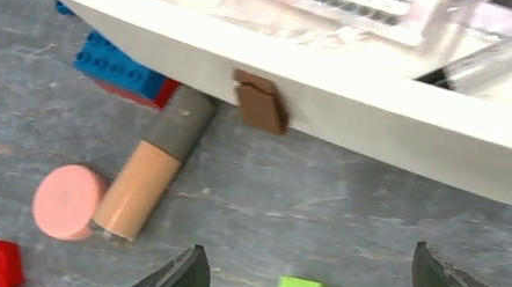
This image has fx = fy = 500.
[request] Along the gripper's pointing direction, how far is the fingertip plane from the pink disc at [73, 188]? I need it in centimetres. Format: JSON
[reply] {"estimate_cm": 15.2}
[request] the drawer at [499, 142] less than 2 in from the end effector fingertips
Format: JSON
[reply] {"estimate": false}
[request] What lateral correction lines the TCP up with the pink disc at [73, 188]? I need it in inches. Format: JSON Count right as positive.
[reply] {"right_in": -6.7}
